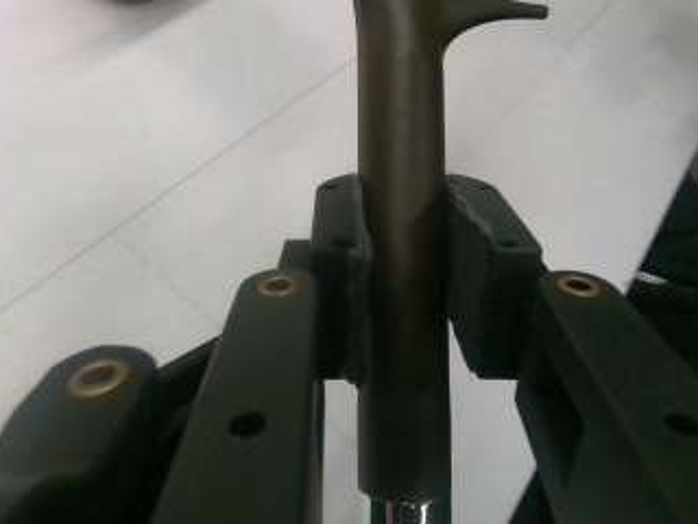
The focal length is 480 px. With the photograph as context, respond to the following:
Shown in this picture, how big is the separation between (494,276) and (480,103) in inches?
9.22

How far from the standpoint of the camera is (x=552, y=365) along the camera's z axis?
0.072 metres

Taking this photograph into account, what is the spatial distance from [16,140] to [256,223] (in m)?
0.119

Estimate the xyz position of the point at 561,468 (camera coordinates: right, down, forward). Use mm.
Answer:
(31, 30, 67)

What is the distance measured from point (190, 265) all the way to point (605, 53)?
1.048 ft

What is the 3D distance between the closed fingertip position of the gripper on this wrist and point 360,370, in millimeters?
33

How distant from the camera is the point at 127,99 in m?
0.248

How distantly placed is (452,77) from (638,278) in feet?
0.544

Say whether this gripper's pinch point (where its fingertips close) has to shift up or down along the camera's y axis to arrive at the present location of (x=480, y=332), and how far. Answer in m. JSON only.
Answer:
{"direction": "down", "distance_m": 0.017}

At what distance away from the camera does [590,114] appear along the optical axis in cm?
29.7

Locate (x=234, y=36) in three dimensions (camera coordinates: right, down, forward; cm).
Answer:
(-6.7, -13.4, 28.2)

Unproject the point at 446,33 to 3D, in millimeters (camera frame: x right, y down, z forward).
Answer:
(21, -50, 103)

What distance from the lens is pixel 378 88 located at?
9.6 centimetres

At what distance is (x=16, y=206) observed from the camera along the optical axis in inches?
8.35

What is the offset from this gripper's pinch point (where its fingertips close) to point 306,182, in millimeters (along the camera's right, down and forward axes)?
(-31, -36, 133)

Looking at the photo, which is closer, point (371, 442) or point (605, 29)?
point (371, 442)

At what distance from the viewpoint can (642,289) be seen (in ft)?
0.874

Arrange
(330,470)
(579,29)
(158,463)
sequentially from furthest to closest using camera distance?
(579,29) > (330,470) > (158,463)

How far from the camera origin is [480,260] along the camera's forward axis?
84 millimetres

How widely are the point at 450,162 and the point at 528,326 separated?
0.633 feet

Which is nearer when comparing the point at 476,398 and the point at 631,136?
the point at 476,398

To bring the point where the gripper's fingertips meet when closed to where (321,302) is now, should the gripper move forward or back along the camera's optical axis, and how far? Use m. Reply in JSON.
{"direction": "back", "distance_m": 0.026}

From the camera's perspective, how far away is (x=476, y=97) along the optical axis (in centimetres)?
28.8

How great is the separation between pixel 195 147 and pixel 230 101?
3.6 cm

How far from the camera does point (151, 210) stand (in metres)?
0.220

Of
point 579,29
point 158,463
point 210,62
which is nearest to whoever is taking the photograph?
point 158,463

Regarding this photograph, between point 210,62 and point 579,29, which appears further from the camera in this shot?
point 579,29
